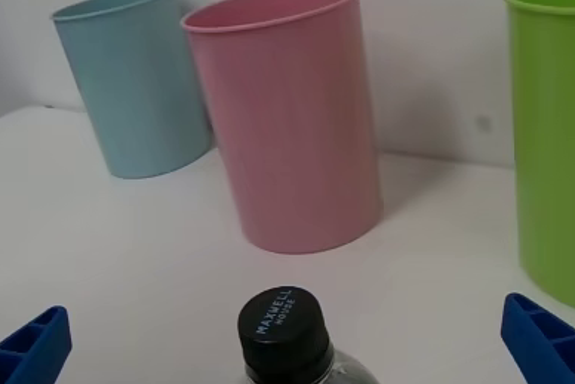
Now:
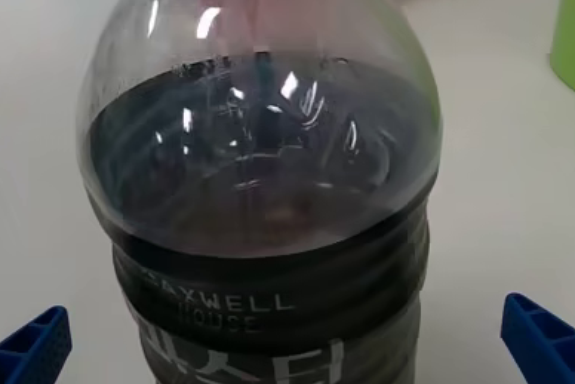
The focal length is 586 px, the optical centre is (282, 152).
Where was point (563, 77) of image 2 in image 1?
[529, 275]
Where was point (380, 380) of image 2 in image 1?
out of view
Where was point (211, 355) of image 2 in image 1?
out of view
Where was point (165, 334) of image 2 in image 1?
out of view
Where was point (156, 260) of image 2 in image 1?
out of view
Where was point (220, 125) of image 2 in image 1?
out of view
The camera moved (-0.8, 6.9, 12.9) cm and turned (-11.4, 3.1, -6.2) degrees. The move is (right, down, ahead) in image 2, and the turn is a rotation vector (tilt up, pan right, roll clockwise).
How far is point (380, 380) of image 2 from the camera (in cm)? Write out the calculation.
Same point in image 1: out of view, so can't triangulate
Estimated depth ≈ 12.2 cm
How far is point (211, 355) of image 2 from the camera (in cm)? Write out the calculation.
Same point in image 1: out of view, so can't triangulate
Estimated depth ≈ 10.5 cm
